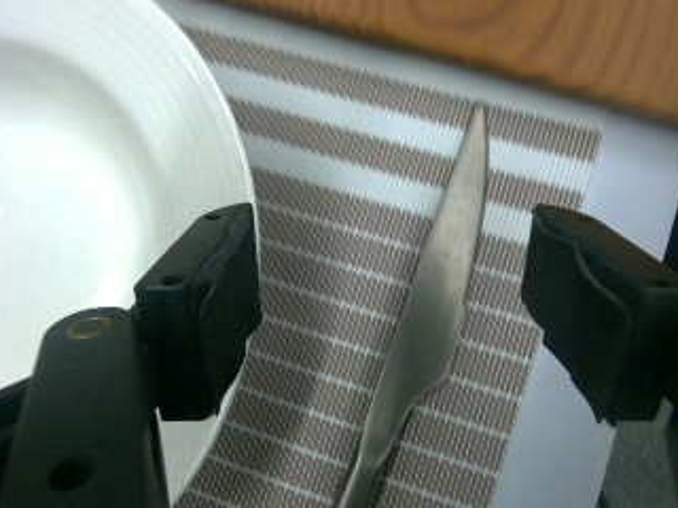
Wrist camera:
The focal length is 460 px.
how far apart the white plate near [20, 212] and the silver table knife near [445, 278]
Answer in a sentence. The white plate near [20, 212] and the silver table knife near [445, 278] sit about 15.7 cm from each other.
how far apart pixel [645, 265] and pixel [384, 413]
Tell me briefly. Pixel [645, 265] and pixel [384, 413] sit about 10.0 cm from each other.
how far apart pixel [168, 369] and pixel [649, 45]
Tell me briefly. Pixel [168, 369] and pixel [649, 45] sit about 18.1 cm from each other.
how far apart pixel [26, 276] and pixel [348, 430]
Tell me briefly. Pixel [26, 276] and pixel [348, 430] sit about 12.8 cm from each other.
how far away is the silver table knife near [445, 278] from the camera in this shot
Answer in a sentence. The silver table knife near [445, 278] is at a depth of 15.6 cm.
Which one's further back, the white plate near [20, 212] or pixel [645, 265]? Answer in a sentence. In this photo, of the white plate near [20, 212] and pixel [645, 265], the more distant one is the white plate near [20, 212].
